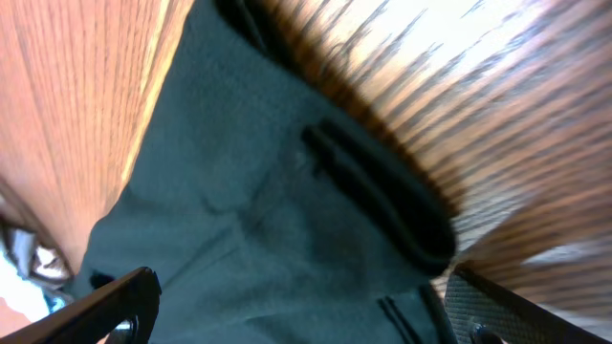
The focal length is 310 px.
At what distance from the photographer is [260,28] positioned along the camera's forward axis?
9.5 centimetres

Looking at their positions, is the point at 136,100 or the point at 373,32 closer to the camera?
the point at 373,32

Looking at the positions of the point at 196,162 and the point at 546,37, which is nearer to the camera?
the point at 546,37

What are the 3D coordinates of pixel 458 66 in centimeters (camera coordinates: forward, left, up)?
(6.9, -3.5, 2.3)

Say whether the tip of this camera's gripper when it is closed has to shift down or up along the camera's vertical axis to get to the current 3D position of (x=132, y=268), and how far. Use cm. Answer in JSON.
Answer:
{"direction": "down", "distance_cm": 5.5}

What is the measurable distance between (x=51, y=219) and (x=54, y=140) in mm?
277

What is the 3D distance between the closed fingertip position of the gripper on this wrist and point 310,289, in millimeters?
35

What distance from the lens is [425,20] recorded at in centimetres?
6.9

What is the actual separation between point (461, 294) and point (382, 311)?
38mm

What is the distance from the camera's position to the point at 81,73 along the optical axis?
182mm

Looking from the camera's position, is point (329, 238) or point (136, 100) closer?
point (329, 238)

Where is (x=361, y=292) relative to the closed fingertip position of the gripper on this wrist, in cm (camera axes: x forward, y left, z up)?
(1.7, -2.1, -0.9)

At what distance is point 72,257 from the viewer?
1.732 ft

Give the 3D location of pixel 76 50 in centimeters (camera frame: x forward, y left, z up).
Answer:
(17.3, 12.8, 6.8)

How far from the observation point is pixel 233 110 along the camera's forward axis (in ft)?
0.369

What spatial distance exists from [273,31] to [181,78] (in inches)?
1.96

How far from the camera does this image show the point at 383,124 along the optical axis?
8.6 cm

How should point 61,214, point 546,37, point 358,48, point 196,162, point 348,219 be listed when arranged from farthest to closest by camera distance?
1. point 61,214
2. point 196,162
3. point 348,219
4. point 358,48
5. point 546,37

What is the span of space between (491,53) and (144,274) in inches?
4.06

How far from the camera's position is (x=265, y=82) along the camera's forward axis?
99mm

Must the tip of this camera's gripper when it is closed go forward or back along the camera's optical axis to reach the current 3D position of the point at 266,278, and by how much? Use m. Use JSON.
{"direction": "forward", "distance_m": 0.048}

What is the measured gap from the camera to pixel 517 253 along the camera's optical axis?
81mm

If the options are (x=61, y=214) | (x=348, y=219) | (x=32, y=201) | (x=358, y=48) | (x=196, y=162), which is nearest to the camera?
(x=358, y=48)

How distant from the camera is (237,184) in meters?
0.129

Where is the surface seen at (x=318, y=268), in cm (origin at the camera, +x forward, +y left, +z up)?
(11.9, -0.6, -3.7)

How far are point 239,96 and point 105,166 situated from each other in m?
0.176

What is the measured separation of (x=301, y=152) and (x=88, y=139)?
0.202 metres
